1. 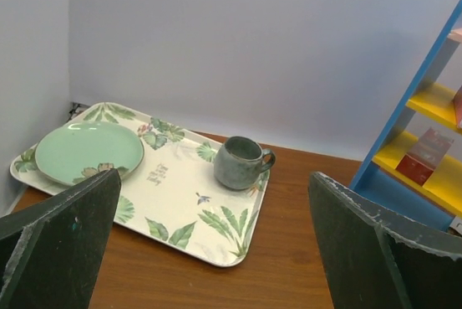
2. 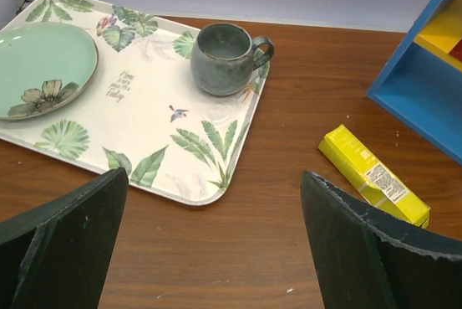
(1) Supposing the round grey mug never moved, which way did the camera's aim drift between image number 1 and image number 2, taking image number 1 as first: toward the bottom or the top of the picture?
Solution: the bottom
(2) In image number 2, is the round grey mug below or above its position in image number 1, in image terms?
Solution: above
